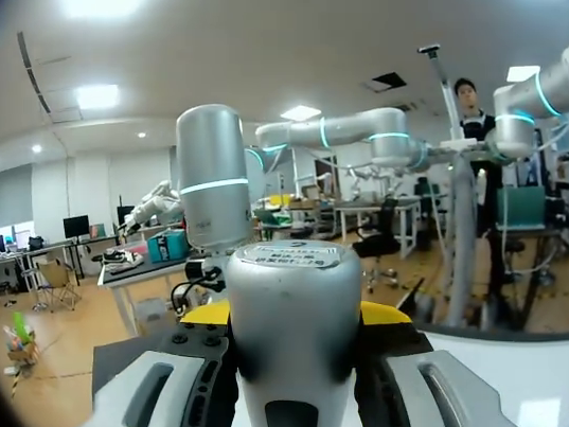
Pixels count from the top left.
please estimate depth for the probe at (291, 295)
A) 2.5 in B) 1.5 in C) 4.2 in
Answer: A
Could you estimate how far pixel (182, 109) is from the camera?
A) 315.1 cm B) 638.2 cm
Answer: A
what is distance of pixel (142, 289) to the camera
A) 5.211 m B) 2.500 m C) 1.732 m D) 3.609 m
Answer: B
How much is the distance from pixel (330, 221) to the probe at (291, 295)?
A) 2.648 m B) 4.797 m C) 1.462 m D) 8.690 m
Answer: B
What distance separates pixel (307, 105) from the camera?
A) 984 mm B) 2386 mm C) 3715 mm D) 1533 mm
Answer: C
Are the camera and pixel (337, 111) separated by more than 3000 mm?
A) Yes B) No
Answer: A
